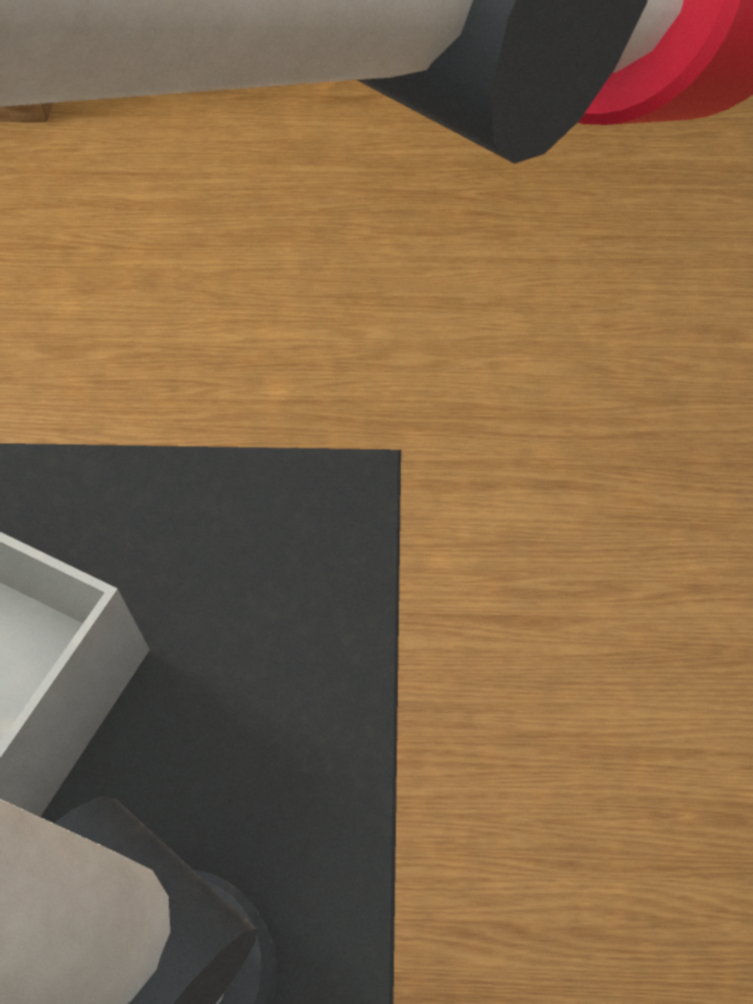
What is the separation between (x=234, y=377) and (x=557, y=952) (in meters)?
1.061

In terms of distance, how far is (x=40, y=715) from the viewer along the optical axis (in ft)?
1.483

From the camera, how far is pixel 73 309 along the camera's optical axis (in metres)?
1.886

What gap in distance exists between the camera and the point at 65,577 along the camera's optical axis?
0.484 meters

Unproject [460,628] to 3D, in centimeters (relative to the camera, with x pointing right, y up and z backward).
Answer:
(12.9, -19.5, -155.5)

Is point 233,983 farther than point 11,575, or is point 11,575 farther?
point 11,575

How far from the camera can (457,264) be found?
1936 millimetres

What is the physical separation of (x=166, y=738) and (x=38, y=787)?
65mm

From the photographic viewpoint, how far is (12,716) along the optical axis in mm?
517

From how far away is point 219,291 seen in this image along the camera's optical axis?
190.5 cm

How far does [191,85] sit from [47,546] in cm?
46.6

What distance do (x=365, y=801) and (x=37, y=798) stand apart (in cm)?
15.7

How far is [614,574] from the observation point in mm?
1600

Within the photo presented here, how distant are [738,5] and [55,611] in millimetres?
436

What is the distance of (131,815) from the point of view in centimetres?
35.8

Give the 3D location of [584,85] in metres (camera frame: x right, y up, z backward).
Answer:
(0.046, 0.091, -0.222)

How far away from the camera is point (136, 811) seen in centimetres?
49.5

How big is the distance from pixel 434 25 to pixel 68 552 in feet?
1.466

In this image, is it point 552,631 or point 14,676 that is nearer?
point 14,676

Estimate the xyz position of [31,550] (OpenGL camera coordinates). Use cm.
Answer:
(-16.5, -2.3, -48.3)

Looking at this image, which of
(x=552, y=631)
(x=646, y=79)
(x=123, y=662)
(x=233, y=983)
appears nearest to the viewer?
(x=646, y=79)

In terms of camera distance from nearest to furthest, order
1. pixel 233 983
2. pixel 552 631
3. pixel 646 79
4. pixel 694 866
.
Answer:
pixel 646 79, pixel 233 983, pixel 694 866, pixel 552 631

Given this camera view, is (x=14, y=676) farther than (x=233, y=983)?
Yes
